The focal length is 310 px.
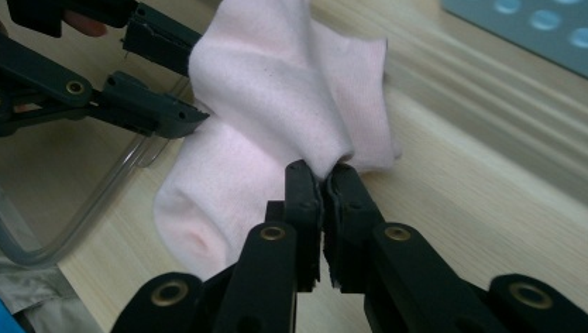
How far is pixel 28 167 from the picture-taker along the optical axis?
203 millimetres

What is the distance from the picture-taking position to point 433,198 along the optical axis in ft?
0.446

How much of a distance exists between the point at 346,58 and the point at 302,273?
9.0 centimetres

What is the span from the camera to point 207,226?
12.7 centimetres

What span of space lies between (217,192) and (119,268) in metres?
0.105

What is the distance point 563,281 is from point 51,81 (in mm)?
201

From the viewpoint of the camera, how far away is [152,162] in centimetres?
17.8

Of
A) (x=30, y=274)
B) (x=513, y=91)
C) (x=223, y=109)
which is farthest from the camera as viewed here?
(x=30, y=274)

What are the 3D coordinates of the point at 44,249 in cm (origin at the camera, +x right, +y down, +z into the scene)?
(-15.1, 5.0, 18.3)

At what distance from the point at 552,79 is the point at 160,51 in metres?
0.176

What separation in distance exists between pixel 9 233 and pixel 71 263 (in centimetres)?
5.2

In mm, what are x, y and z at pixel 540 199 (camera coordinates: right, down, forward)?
(101, 14, 125)

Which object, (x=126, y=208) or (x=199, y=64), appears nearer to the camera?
(x=199, y=64)

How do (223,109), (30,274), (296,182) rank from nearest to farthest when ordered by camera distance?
1. (296,182)
2. (223,109)
3. (30,274)

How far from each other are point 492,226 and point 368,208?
0.085 m

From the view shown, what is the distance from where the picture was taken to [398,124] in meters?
0.146

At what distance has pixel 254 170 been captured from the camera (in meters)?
0.113

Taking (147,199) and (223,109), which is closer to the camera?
(223,109)

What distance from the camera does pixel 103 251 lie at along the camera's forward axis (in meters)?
0.176

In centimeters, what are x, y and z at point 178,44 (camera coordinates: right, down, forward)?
(-5.4, -5.7, 14.2)

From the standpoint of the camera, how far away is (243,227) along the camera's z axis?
108 millimetres

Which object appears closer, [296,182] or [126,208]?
[296,182]

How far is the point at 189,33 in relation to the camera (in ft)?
0.476
